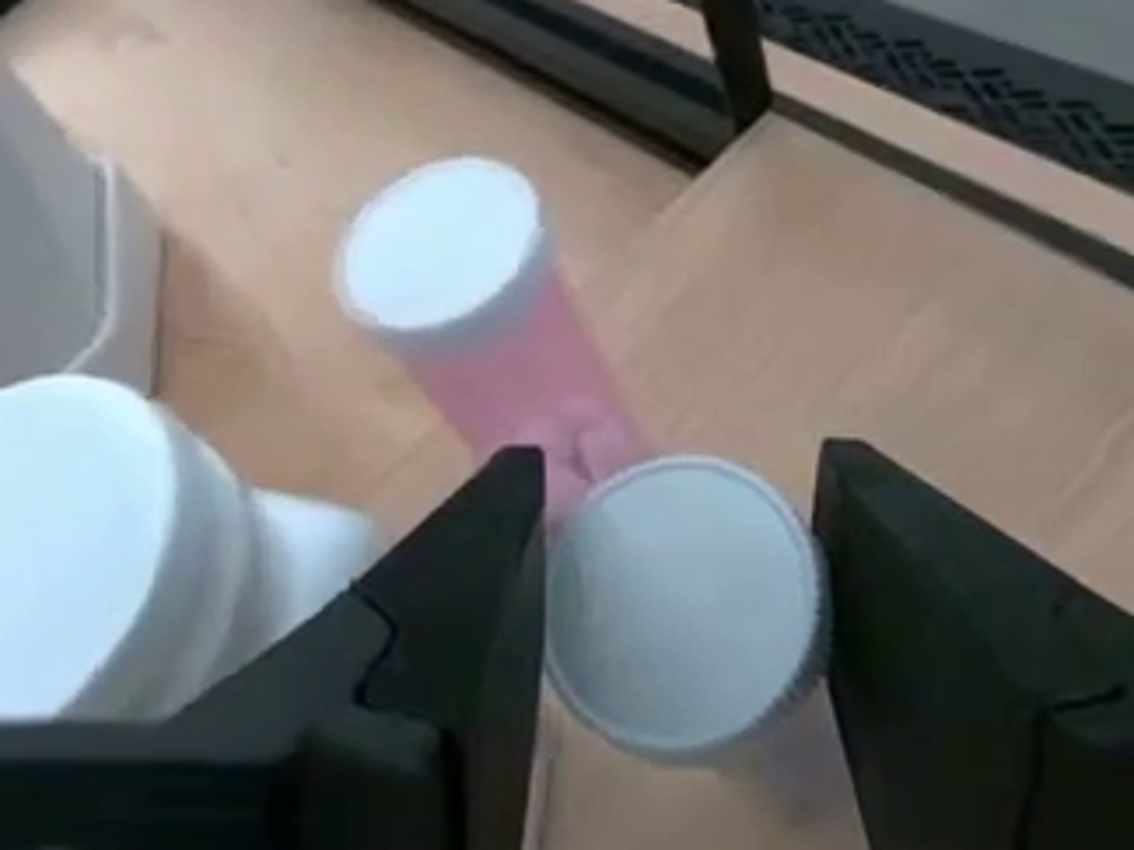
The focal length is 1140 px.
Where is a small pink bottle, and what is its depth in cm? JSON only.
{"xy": [449, 278], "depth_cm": 13.4}
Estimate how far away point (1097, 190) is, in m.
0.233
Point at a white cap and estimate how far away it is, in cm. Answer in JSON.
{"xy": [680, 554], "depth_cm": 10.3}
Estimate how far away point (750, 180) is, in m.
0.213
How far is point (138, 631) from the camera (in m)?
0.093
